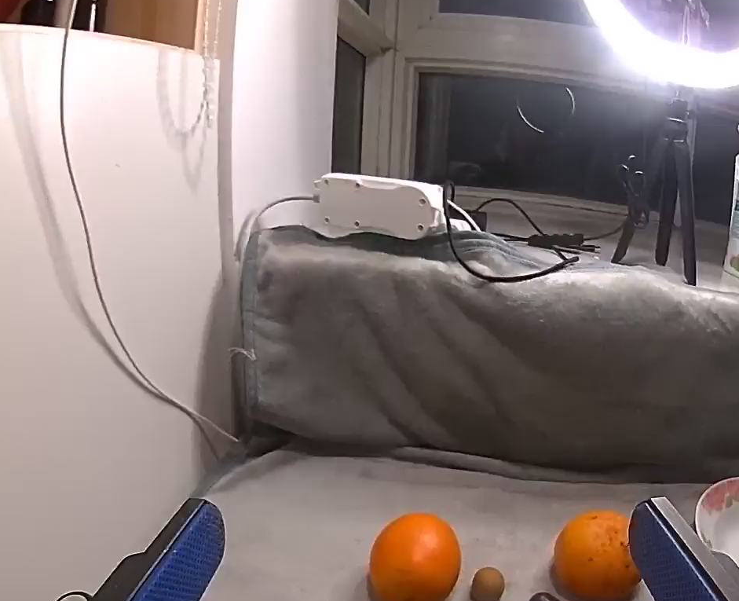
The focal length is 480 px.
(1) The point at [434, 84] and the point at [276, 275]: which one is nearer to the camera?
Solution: The point at [276, 275] is closest.
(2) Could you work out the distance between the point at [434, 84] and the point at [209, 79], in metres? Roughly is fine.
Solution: That's roughly 0.83m.
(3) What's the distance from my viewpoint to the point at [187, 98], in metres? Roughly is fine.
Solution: It's about 0.37m away.
